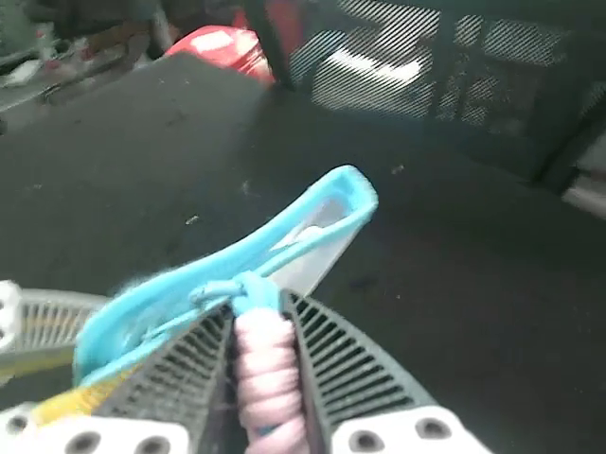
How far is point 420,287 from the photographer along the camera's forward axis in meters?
0.370

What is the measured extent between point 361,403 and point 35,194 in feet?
1.706

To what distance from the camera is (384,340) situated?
1.119ft

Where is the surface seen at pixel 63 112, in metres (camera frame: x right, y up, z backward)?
(-0.327, 0.155, -0.604)

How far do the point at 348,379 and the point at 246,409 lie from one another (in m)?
0.030

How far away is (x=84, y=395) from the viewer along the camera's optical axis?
15.2 cm

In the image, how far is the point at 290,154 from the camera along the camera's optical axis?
0.500 m

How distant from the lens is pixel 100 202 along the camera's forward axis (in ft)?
1.563

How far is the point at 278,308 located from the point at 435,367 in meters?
0.242

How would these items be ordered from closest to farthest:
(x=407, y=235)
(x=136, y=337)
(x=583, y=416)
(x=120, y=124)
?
(x=136, y=337) → (x=583, y=416) → (x=407, y=235) → (x=120, y=124)

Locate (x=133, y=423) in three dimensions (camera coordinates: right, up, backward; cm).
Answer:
(-2.8, -3.5, -7.4)

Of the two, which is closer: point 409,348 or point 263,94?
point 409,348

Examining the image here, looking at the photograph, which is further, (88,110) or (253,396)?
(88,110)

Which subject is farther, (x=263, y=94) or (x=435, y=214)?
(x=263, y=94)

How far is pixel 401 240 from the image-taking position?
40.4 centimetres

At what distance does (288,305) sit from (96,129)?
539 millimetres

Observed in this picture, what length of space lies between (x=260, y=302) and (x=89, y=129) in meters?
0.539

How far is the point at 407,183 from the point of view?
452 millimetres

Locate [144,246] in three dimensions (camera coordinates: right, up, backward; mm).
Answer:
(-153, -24, -429)

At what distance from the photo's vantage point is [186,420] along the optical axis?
8.0 centimetres

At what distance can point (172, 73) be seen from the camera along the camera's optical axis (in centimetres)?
64.6

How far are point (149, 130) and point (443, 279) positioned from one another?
15.94 inches

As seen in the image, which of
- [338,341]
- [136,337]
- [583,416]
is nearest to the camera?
[338,341]
